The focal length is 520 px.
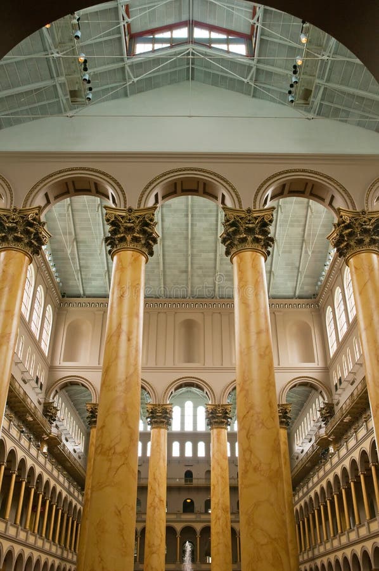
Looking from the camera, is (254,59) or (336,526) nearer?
(254,59)

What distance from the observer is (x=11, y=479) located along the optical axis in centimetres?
2195

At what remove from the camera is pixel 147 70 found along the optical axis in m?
18.9

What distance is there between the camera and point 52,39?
16.1 meters

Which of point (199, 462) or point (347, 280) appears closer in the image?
point (347, 280)

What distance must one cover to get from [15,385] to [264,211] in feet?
43.4

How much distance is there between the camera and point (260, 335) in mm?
10625

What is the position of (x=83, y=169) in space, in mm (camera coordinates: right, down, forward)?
(-2924, -3205, 14359)

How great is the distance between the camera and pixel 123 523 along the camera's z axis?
8711mm

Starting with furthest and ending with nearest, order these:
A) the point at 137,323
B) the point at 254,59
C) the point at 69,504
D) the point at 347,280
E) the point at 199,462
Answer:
the point at 199,462
the point at 69,504
the point at 347,280
the point at 254,59
the point at 137,323

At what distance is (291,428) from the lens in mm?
42219

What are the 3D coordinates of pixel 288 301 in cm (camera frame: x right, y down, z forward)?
(515, 84, 2708)

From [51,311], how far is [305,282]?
523 inches

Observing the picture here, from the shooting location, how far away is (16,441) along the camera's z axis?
21.5 m

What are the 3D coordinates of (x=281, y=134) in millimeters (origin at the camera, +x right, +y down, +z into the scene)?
(2779, -4536, 15617)

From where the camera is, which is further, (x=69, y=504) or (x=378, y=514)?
(x=69, y=504)

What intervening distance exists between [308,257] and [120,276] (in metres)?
15.5

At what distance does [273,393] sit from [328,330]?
1677 centimetres

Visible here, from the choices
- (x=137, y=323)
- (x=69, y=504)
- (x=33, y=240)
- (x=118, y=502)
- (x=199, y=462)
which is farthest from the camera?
(x=199, y=462)

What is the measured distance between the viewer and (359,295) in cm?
1205

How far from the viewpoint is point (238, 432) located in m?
9.94

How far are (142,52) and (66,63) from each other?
324 cm

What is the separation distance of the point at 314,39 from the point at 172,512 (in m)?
36.4
